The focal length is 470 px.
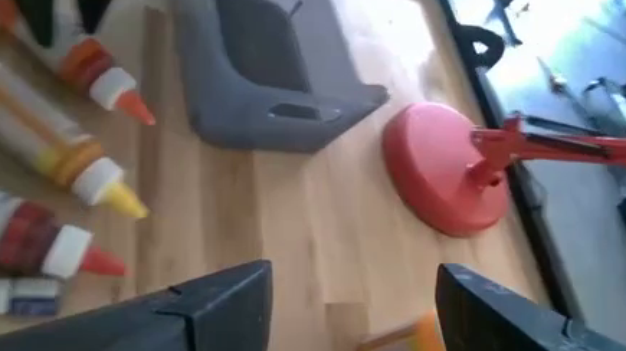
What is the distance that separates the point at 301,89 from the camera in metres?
0.440

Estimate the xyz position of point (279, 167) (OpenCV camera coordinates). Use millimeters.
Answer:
(-27, -6, 379)

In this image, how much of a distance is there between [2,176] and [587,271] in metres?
2.454

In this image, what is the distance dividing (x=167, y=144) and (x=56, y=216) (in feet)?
0.298

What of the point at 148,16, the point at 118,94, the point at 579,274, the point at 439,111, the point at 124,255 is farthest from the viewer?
the point at 579,274

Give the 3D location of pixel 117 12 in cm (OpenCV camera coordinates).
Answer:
(-15.3, -12.8, 37.3)

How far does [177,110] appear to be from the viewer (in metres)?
0.355

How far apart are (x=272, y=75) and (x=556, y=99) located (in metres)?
2.891

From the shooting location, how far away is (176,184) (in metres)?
0.323

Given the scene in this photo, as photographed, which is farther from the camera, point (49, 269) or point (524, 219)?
point (524, 219)

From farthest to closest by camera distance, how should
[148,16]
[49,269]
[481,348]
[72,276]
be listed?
[148,16], [72,276], [49,269], [481,348]

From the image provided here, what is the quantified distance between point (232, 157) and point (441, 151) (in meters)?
0.209

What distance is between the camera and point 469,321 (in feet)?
0.282

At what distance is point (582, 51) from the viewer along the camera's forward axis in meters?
3.457

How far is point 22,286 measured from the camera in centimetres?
23.6

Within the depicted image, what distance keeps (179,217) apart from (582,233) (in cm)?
248.2

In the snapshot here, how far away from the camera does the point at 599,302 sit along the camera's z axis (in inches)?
82.18

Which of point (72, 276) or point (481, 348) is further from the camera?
point (72, 276)

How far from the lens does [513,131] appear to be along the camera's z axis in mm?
415

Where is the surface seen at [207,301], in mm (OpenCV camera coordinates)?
(-17, 20, 74)

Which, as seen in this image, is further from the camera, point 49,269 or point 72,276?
point 72,276

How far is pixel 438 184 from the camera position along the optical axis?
0.429m

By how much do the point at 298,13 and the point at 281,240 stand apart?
25.6 cm
